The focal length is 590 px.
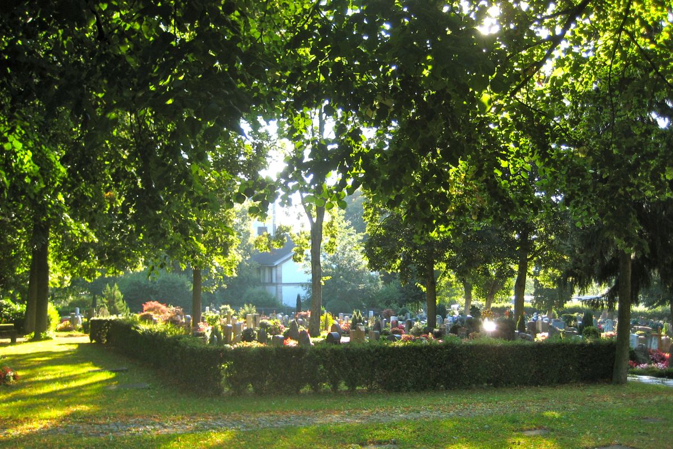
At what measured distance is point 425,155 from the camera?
7.25 meters

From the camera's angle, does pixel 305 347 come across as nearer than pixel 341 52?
No

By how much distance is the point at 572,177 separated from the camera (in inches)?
393

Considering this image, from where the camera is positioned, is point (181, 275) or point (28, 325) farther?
point (181, 275)

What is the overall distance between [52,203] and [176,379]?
17.8ft

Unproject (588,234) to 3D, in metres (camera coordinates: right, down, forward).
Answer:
(8.06, 0.33, 18.86)

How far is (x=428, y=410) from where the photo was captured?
1188cm

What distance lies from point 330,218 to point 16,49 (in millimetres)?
24654

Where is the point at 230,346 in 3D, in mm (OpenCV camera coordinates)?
(-2617, 3004, 14531)

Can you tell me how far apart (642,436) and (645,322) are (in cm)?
4023

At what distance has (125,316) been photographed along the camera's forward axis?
29766 millimetres

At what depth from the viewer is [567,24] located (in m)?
8.58

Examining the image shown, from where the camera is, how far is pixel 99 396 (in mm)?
13031

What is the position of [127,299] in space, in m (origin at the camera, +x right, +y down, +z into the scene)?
(-18.29, 6.54, 51.53)

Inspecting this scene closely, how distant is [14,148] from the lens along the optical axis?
36.8 feet

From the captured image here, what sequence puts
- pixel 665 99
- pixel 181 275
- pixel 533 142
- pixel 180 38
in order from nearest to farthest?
pixel 180 38 → pixel 533 142 → pixel 665 99 → pixel 181 275

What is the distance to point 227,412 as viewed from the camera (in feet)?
37.9

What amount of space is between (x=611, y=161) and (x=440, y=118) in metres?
4.53

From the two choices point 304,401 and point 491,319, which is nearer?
point 304,401

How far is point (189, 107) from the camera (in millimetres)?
5008

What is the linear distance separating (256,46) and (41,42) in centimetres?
427

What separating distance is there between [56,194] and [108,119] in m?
10.4

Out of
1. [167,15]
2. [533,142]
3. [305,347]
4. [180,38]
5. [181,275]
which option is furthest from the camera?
[181,275]
